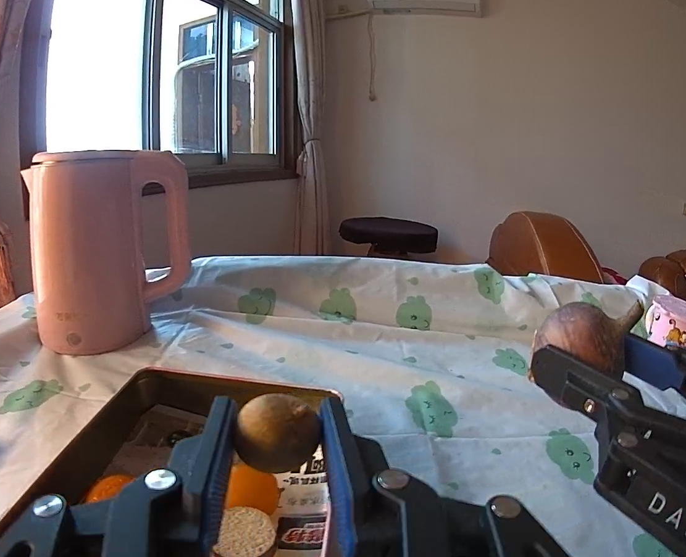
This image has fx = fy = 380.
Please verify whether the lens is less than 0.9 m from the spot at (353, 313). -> Yes.
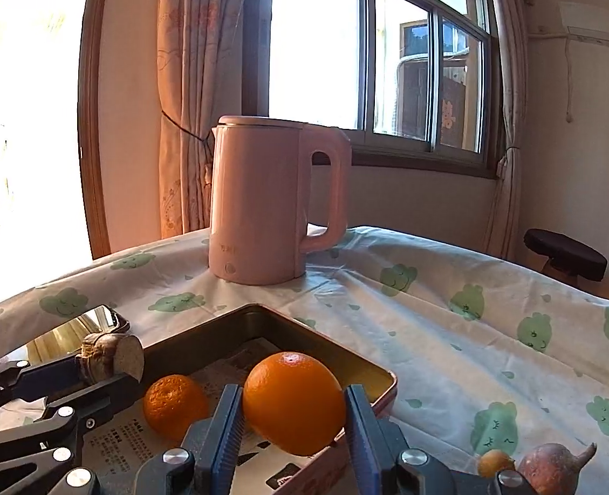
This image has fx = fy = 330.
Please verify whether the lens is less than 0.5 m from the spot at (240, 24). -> No.
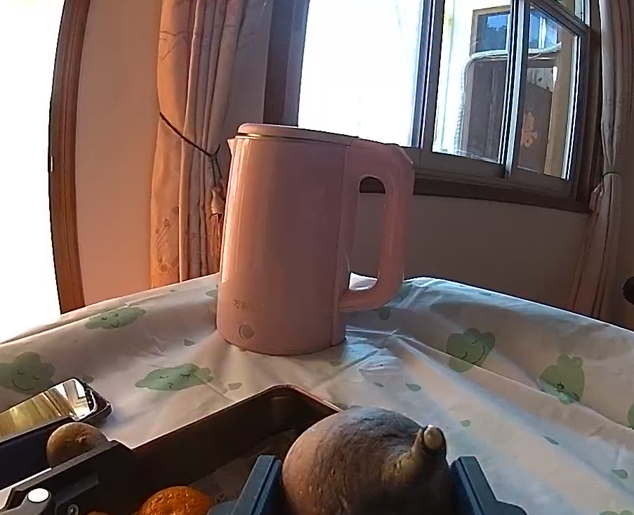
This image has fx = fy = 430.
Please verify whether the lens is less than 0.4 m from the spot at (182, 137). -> No.
